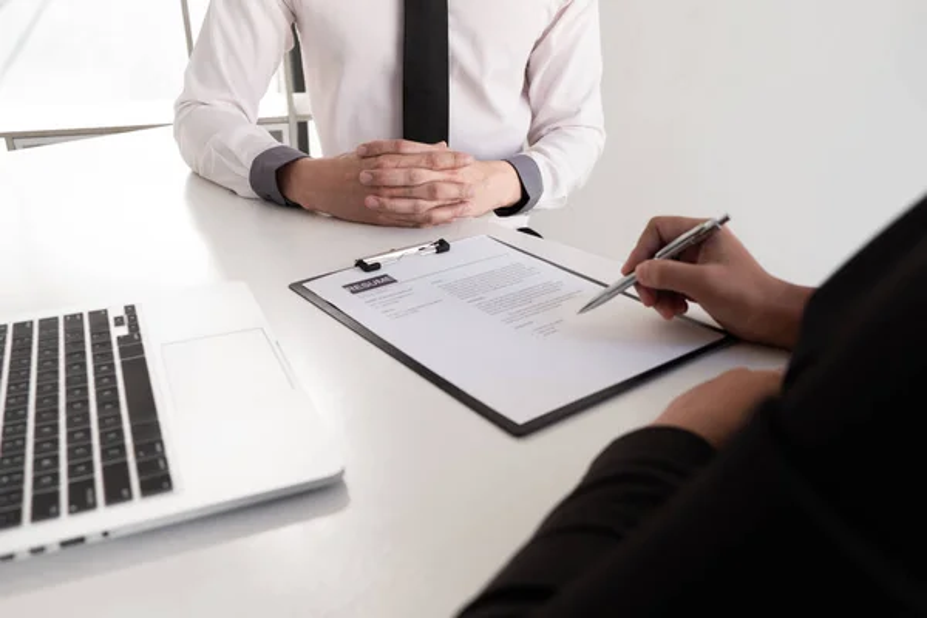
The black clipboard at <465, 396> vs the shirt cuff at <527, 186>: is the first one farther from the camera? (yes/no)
No
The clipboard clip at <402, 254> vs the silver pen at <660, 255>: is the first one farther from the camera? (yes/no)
Yes
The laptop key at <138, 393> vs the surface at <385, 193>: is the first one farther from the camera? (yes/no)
No
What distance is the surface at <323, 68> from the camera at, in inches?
Approximately 50.7 inches
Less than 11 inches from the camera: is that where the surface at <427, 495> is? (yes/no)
No
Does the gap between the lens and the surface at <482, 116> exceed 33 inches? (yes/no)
Yes
